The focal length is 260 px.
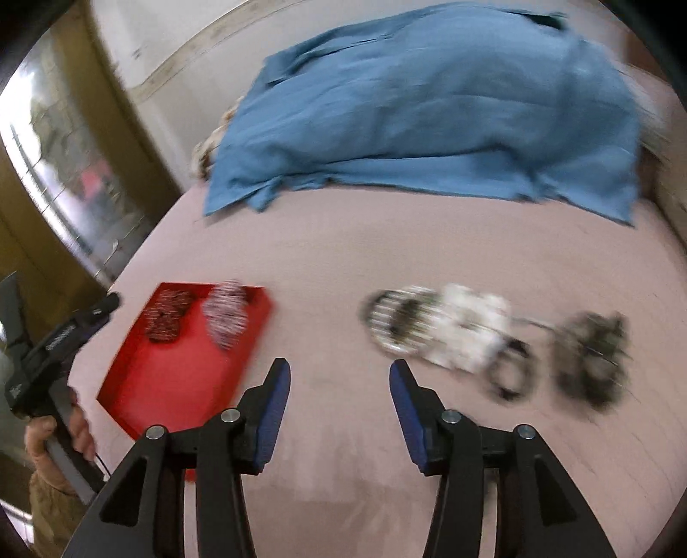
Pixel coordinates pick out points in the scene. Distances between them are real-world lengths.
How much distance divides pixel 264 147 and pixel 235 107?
314 mm

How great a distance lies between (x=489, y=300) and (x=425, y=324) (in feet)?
0.222

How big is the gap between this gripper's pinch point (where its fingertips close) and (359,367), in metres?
0.123

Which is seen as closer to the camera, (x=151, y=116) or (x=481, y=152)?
(x=481, y=152)

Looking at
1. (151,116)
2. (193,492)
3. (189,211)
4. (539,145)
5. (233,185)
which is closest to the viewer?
(193,492)

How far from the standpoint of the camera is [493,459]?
0.061 m

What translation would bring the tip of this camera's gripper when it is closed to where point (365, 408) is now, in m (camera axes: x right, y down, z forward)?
(0.022, 0.063, 0.089)

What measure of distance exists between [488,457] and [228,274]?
40.4 centimetres

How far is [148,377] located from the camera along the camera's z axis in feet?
0.948

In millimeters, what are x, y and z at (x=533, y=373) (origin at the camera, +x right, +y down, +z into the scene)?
(182, 72, 189)

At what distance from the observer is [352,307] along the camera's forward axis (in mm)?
291

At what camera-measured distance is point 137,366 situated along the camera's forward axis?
0.307 m

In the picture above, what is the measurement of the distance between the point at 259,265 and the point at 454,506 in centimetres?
38.3

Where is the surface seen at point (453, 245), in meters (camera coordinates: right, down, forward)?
(0.145, -0.064, 0.309)

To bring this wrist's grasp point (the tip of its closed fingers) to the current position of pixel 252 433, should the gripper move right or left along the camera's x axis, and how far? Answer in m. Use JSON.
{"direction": "left", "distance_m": 0.028}

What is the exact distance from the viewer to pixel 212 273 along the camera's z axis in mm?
405

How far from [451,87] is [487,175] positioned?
16.6 centimetres

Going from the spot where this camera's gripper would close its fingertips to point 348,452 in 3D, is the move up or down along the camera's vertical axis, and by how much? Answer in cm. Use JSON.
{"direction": "down", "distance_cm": 9.6}

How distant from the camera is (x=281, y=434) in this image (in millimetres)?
218

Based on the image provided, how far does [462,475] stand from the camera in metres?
0.052

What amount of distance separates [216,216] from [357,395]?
1.687 ft

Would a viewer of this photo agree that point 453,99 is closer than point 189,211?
Yes

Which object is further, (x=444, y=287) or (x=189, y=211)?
(x=189, y=211)

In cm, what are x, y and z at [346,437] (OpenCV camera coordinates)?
(0.7, 12.2, 20.5)

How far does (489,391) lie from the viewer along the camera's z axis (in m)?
0.195

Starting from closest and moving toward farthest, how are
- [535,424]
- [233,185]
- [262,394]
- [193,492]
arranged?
[262,394], [535,424], [193,492], [233,185]

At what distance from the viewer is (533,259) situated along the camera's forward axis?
0.261m
